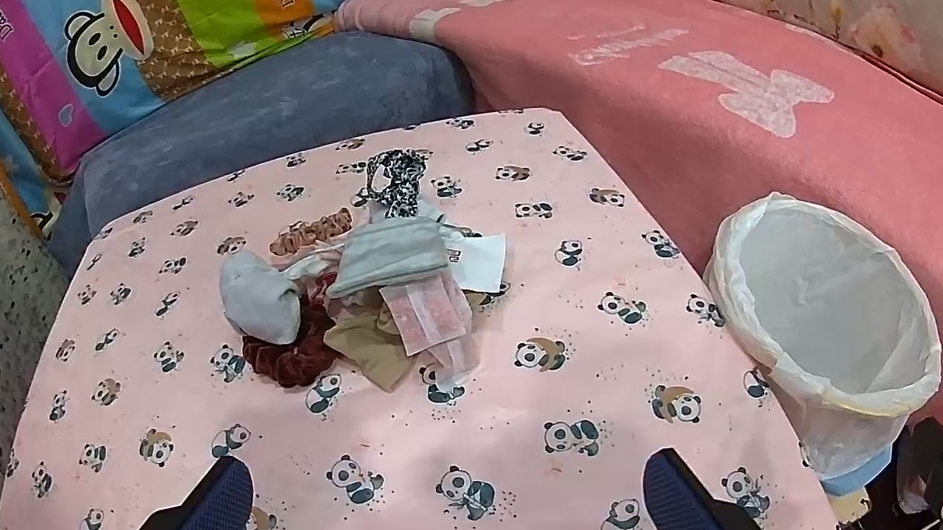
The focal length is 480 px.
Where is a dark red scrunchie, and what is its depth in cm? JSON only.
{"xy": [297, 365], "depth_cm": 32.5}
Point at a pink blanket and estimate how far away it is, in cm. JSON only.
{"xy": [712, 105], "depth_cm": 46.3}
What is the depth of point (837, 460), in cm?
27.1
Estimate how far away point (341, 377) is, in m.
0.335
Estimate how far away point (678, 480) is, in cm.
9.0
